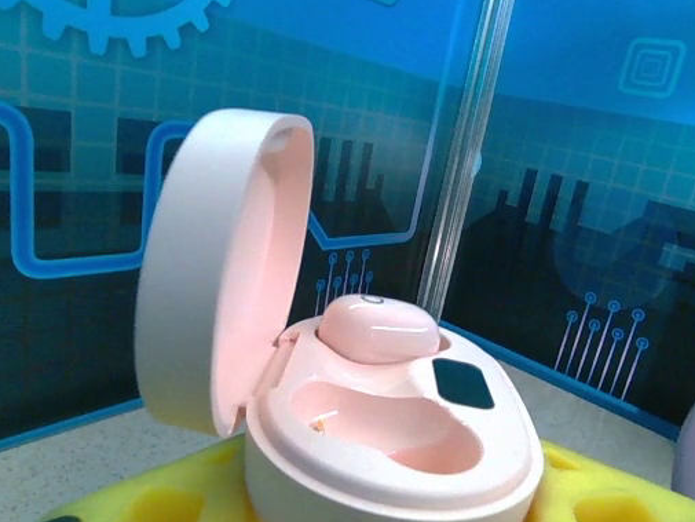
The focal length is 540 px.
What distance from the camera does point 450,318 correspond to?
0.996 metres

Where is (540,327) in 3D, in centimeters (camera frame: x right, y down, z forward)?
(32.3, 11.0, 87.5)

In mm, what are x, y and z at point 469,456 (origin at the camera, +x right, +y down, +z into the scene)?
(15, 24, 66)

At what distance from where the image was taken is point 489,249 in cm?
92.6

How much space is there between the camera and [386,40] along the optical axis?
737mm

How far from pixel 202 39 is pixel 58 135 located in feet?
0.559

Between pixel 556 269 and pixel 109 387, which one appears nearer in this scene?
pixel 109 387

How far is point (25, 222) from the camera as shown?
0.483 meters

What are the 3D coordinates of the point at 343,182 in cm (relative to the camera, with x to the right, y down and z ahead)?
(-0.5, -11.0, 76.1)

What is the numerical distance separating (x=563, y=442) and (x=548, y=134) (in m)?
0.475

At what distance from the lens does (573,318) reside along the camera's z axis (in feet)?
2.740

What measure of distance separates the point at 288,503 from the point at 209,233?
0.032m

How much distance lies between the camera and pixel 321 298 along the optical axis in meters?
0.801

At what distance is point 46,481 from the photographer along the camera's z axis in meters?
0.457

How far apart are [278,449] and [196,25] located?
1.835 ft

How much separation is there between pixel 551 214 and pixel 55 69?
693 mm

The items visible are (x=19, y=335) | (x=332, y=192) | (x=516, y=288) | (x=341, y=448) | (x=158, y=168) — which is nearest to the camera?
(x=341, y=448)

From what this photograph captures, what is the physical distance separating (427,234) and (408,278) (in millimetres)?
86

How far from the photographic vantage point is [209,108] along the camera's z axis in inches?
22.82

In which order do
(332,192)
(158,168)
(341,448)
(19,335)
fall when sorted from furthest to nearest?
(332,192) → (158,168) → (19,335) → (341,448)

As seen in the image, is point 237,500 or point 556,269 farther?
point 556,269

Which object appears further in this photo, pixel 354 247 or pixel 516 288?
pixel 516 288

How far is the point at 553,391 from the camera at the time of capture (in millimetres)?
765
